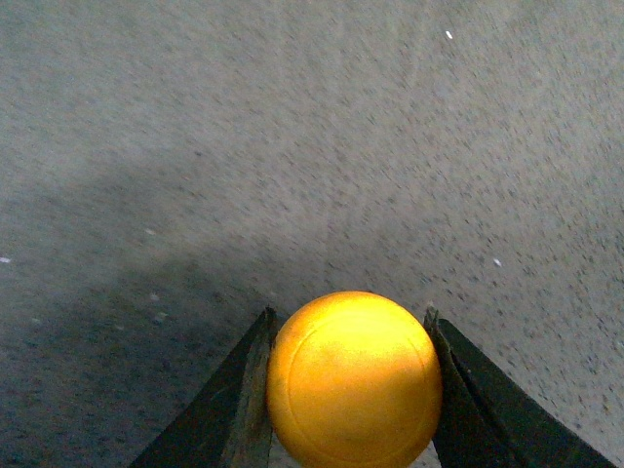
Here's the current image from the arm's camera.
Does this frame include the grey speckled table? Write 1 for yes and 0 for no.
1
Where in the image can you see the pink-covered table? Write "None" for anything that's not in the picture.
None
